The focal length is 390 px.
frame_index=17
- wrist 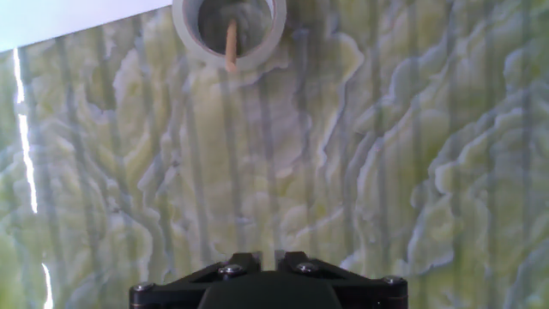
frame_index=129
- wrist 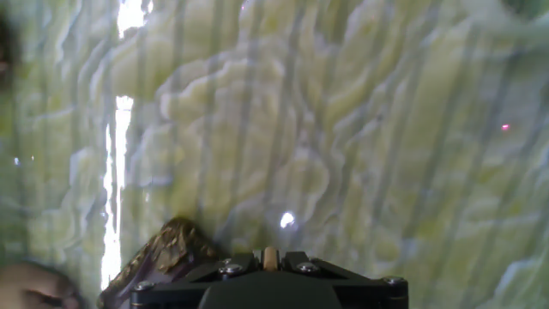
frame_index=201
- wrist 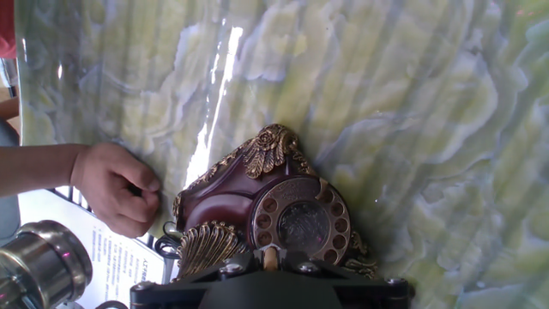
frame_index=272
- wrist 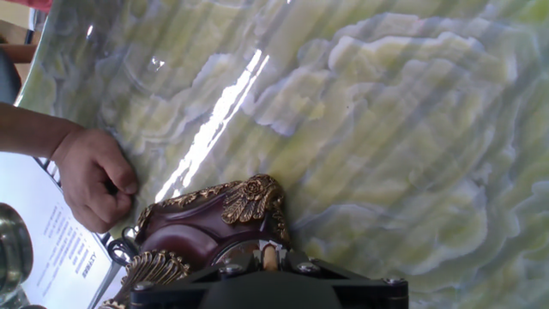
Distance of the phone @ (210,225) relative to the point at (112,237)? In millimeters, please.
approx. 223 mm
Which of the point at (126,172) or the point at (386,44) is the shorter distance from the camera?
the point at (386,44)
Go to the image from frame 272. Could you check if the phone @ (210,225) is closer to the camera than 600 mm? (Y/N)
Y
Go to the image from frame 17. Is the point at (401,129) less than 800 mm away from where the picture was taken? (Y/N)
Y
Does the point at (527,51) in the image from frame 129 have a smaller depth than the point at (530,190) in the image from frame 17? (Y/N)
Y
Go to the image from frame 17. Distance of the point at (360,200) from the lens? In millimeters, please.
approx. 426 mm
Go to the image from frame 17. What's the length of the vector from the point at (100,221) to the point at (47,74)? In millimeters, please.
approx. 164 mm
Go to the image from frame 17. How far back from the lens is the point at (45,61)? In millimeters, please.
approx. 399 mm
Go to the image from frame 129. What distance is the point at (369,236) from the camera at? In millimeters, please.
approx. 437 mm
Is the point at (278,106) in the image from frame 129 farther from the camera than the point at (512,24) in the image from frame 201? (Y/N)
Y
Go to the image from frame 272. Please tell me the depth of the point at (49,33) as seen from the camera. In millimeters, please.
approx. 541 mm
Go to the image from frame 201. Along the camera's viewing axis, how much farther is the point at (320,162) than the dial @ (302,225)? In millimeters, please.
approx. 69 mm
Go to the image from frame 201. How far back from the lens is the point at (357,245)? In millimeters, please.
approx. 360 mm
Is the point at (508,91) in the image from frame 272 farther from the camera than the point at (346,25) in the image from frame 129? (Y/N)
N
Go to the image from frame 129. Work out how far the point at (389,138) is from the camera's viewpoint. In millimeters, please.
approx. 397 mm
